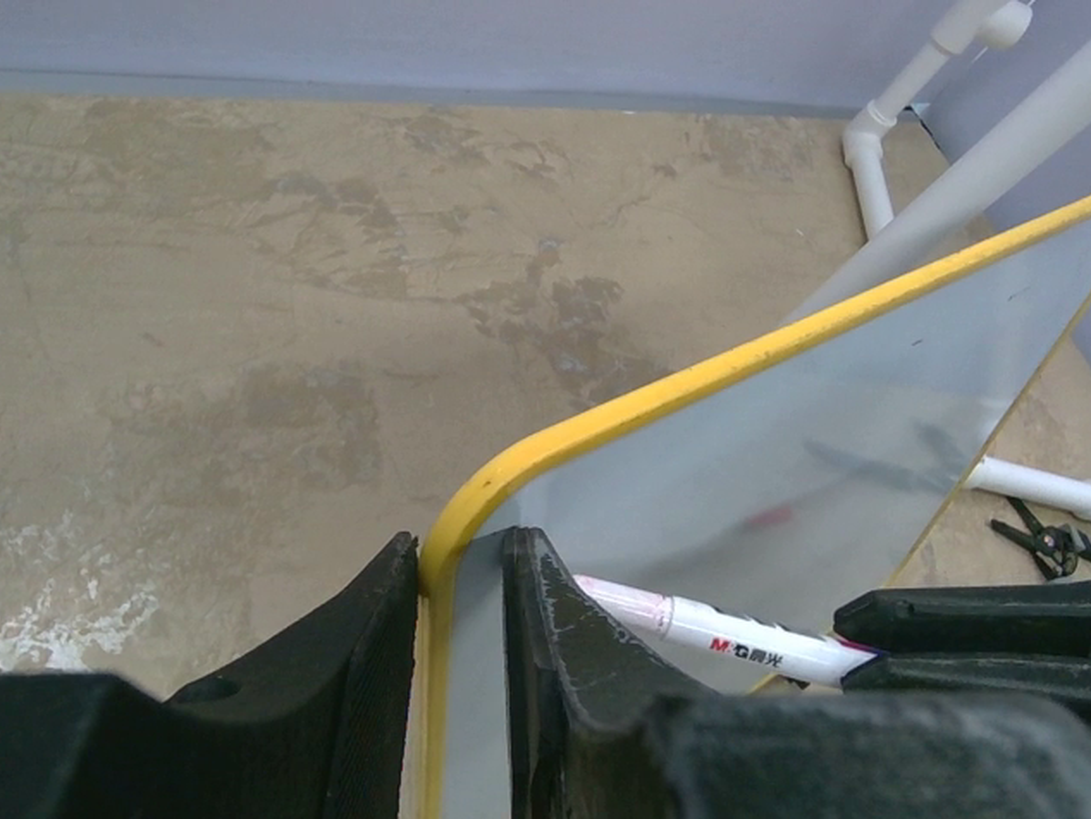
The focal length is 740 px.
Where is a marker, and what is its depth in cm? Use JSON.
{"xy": [813, 658], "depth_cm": 15.2}
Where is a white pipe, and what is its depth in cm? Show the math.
Position in the image: (1029, 141)
Opposite edges: (988, 134), (1023, 177)
Apparent span = √((1023 - 988)² + (177 - 134)²) = 55 px
Real span ≈ 2.4 cm
Depth = focal length × real span / apparent span = 740 × 2.4 / 55 = 32.3 cm
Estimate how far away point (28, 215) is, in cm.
41.4
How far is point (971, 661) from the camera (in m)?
0.142
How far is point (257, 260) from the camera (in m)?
0.451
